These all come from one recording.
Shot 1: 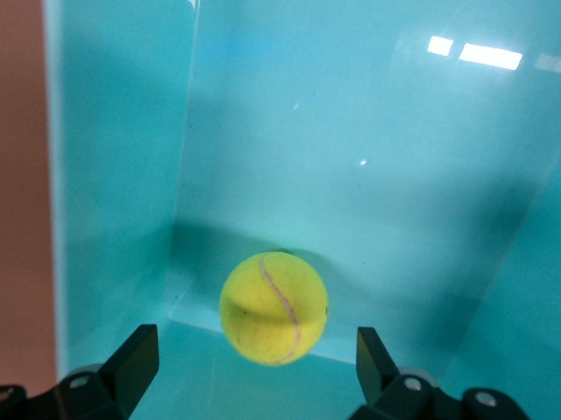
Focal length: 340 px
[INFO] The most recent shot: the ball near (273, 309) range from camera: 17.7 centimetres.
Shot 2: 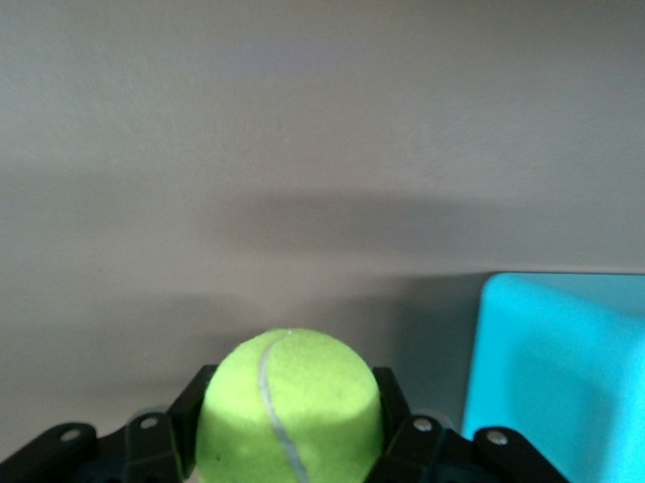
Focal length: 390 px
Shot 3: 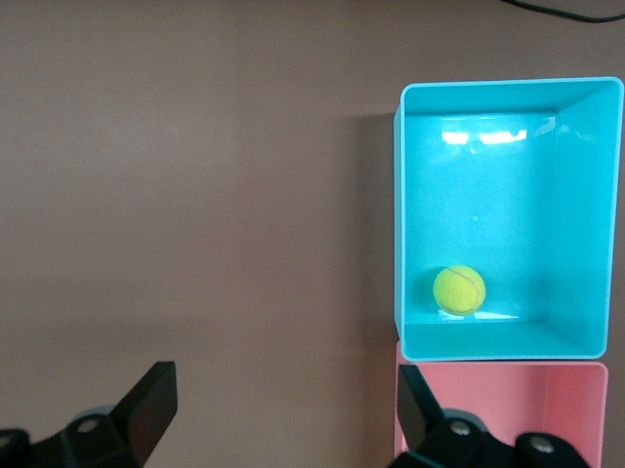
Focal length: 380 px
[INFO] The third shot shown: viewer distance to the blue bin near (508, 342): 47.7 centimetres.
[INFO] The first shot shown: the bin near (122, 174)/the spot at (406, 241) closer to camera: The bin near (122, 174).
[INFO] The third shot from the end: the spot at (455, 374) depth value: 24.1 centimetres.
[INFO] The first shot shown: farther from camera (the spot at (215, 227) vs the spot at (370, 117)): The spot at (215, 227).
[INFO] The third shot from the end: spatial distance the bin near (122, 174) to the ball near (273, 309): 10.0 centimetres.
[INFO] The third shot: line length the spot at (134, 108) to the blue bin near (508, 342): 59.1 centimetres.
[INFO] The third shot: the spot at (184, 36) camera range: 51.2 centimetres.
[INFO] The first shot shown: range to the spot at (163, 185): 19.9 centimetres.
